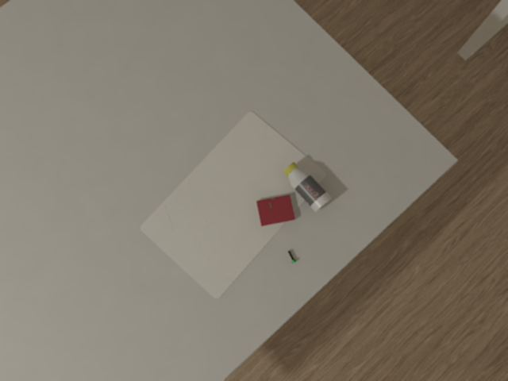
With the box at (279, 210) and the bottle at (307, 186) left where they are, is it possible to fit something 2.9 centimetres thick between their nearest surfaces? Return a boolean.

false

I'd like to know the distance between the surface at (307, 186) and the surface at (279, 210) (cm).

7.5 centimetres

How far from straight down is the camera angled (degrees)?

13 deg

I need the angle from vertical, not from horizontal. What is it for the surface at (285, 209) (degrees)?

90 deg

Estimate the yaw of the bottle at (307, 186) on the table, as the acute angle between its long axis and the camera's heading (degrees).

41 deg

